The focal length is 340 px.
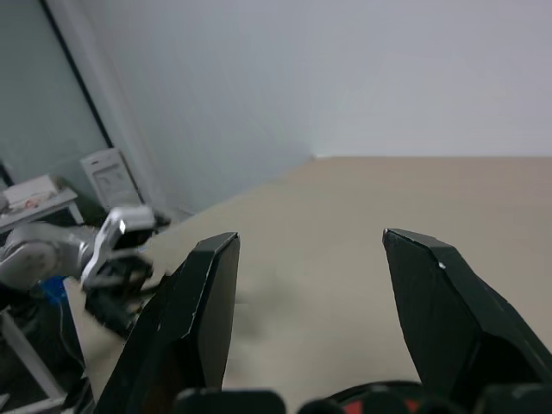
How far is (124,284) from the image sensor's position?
351 mm

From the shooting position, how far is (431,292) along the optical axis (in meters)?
0.073

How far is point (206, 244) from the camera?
0.273 ft

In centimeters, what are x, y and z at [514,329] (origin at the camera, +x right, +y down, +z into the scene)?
(4.3, 2.2, 6.0)

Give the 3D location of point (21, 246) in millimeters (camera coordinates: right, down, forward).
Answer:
(-265, 41, 356)

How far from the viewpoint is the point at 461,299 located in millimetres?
63

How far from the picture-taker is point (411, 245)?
0.082 m

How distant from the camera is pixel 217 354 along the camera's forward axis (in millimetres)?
70

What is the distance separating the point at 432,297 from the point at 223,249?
1.87 inches

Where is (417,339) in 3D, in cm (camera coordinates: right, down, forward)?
(3.4, 3.1, 7.9)

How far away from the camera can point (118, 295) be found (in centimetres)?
35.0

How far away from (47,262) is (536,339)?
430mm

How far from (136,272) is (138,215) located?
61mm

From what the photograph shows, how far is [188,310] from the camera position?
62mm

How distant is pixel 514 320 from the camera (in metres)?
0.061

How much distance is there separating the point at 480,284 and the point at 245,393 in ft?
0.162

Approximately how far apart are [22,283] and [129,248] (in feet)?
0.427

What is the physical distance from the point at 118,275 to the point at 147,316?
318 millimetres
